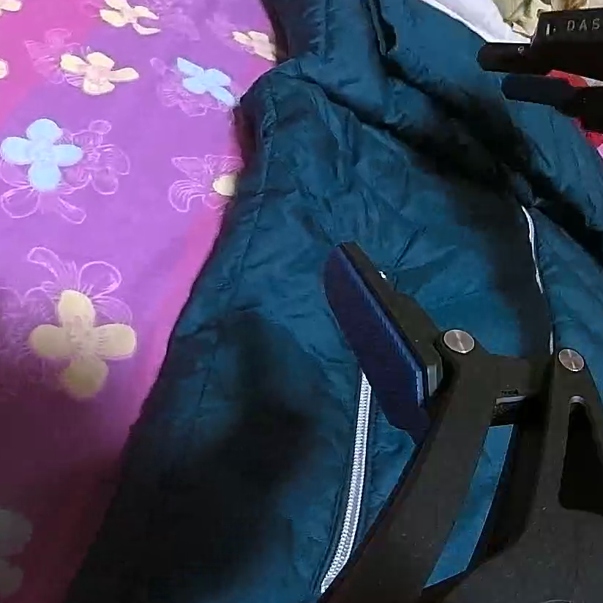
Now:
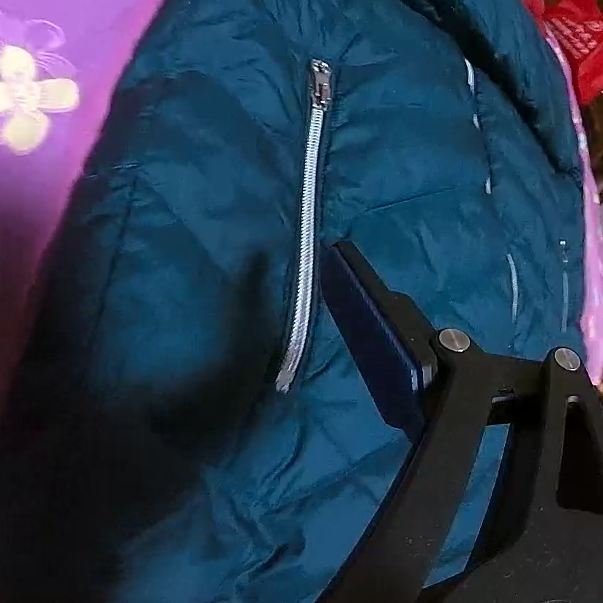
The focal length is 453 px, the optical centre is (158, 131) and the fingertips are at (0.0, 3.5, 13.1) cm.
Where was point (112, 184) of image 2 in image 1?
[170, 432]
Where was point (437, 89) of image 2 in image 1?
[495, 266]
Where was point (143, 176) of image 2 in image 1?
[200, 428]
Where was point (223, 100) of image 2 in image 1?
[278, 342]
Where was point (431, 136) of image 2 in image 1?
[488, 317]
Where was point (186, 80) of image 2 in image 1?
[241, 324]
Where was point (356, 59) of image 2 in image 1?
[412, 261]
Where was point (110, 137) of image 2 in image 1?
[168, 387]
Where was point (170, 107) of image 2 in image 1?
[225, 356]
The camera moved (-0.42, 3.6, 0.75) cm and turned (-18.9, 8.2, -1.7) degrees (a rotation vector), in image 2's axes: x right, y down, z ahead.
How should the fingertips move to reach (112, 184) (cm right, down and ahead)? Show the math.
Match in image 1: (170, 432)
Lens distortion: too large to triangulate
Estimated depth ≈ 13.7 cm
Right of the camera = (x − centre x) × depth / focal length = (112 − 158) × 13.7 / 453 = -1.4 cm
Down from the camera = (y − centre y) × depth / focal length = (184 − 131) × 13.7 / 453 = 1.6 cm
From the fingertips = (right, down, depth) − fingertips = (-1.4, 1.6, 13.7) − (0.0, 3.5, 13.1) = (-1.4, -1.9, 0.6) cm
Between the fingers? maybe
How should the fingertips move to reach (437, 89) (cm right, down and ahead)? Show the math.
Match in image 1: (495, 266)
Lens distortion: too large to triangulate
Estimated depth ≈ 23.1 cm
Right of the camera ≈ 16.6 cm
Down from the camera ≈ -2.5 cm
From the fingertips = (right, down, depth) − fingertips = (16.6, -2.5, 23.1) − (0.0, 3.5, 13.1) = (16.6, -6.0, 10.0) cm
Between the fingers? no
